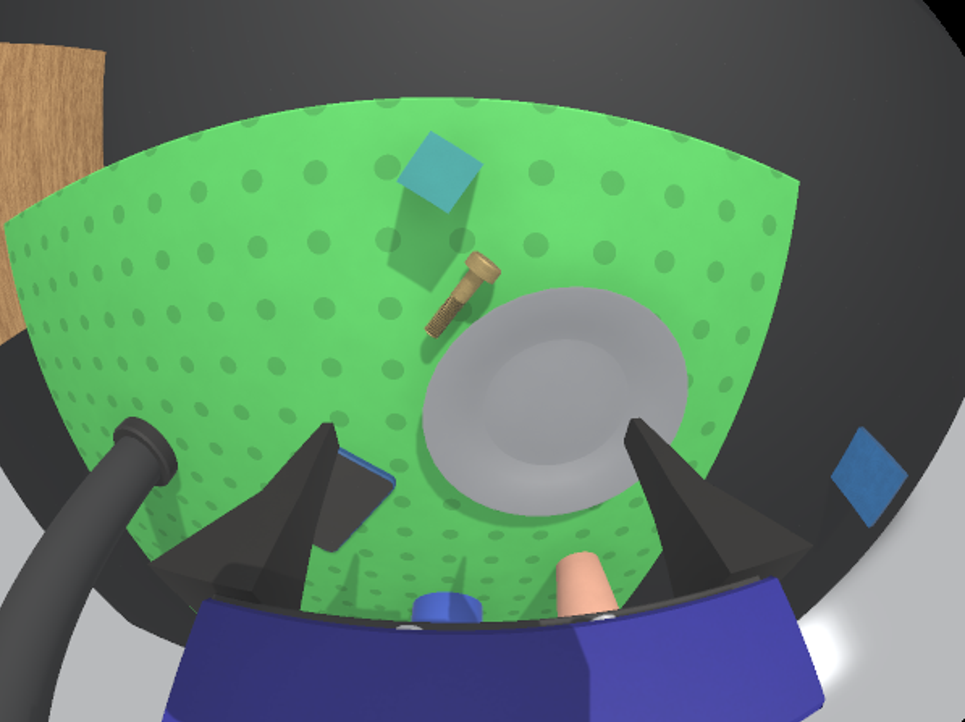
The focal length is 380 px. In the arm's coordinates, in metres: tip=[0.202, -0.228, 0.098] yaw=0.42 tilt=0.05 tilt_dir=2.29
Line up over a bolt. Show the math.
Bolt: pixel (463, 291)
Going straight down, the gripper lands at: (473, 297)
Error right in the picture ≈ -0.008 m
Error up in the picture ≈ 0.009 m
Picture right, in the arm's axes = (cos(yaw), sin(yaw)) = (cos(0.42), sin(0.42)) = (0.913, 0.408)
Picture up, in the arm's axes = (-sin(yaw), cos(yaw)) = (-0.408, 0.913)
Move = error right * picture right + error up * picture up = -0.008 * (0.913, 0.408) + 0.009 * (-0.408, 0.913) = (-0.011, 0.005) m
Target = tip + move = (0.202, -0.228) + (-0.011, 0.005) = (0.191, -0.223) m
Length of the move = sqrt((-0.011)^2 + 0.005^2) = 0.012 m
Already lined up (within 0.02 m)? 0.012 < 0.02, so yes
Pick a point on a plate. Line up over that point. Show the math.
Plate: pixel (552, 399)
Going straight down, the gripper lands at: (473, 297)
Error right in the picture ≈ 0.059 m
Error up in the picture ≈ -0.080 m
Picture right, in the arm's axes = (cos(yaw), sin(yaw)) = (cos(0.42), sin(0.42)) = (0.913, 0.408)
Picture up, in the arm's axes = (-sin(yaw), cos(yaw)) = (-0.408, 0.913)
Move = error right * picture right + error up * picture up = 0.059 * (0.913, 0.408) + (-0.080) * (-0.408, 0.913) = (0.087, -0.049) m
Target = tip + move = (0.202, -0.228) + (0.087, -0.049) = (0.289, -0.277) m
Length of the move = sqrt(0.087^2 + (-0.049)^2) = 0.100 m
Already lined up (within 0.02 m)? 0.100 >= 0.02, so no
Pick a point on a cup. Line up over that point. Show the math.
Cup: pixel (582, 585)
Going straight down, the gripper lands at: (473, 297)
Error right in the picture ≈ 0.119 m
Error up in the picture ≈ -0.290 m
Picture right, in the arm's axes = (cos(yaw), sin(yaw)) = (cos(0.42), sin(0.42)) = (0.913, 0.408)
Picture up, in the arm's axes = (-sin(yaw), cos(yaw)) = (-0.408, 0.913)
Move = error right * picture right + error up * picture up = 0.119 * (0.913, 0.408) + (-0.290) * (-0.408, 0.913) = (0.227, -0.216) m
Target = tip + move = (0.202, -0.228) + (0.227, -0.216) = (0.429, -0.444) m
Length of the move = sqrt(0.227^2 + (-0.216)^2) = 0.313 m
Already lined up (within 0.02 m)? 0.313 >= 0.02, so no
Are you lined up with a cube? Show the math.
Cube: pixel (440, 172)
Going straight down, the gripper lands at: (473, 297)
Error right in the picture ≈ -0.018 m
Error up in the picture ≈ 0.084 m
Picture right, in the arm's axes = (cos(yaw), sin(yaw)) = (cos(0.42), sin(0.42)) = (0.913, 0.408)
Picture up, in the arm's axes = (-sin(yaw), cos(yaw)) = (-0.408, 0.913)
Move = error right * picture right + error up * picture up = -0.018 * (0.913, 0.408) + 0.084 * (-0.408, 0.913) = (-0.051, 0.069) m
Target = tip + move = (0.202, -0.228) + (-0.051, 0.069) = (0.151, -0.159) m
Length of the move = sqrt((-0.051)^2 + 0.069^2) = 0.086 m
Lined up (within 0.02 m)? 0.086 >= 0.02, so no
